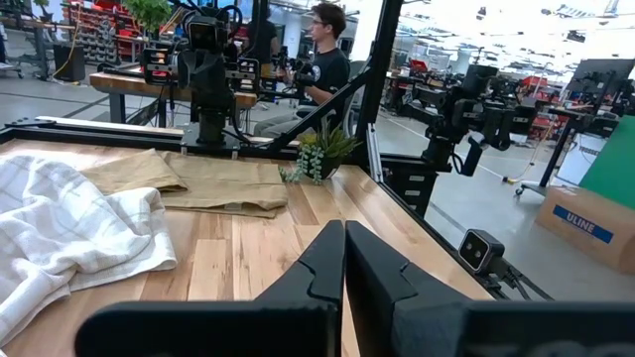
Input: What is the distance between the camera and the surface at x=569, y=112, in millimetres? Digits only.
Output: 3497
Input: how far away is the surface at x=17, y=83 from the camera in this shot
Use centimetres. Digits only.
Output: 467.0
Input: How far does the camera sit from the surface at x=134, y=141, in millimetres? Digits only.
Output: 697
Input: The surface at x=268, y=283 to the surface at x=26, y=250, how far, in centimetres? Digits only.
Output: 23.1
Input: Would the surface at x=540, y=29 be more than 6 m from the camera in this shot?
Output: No
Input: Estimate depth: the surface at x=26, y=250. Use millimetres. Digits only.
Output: 294
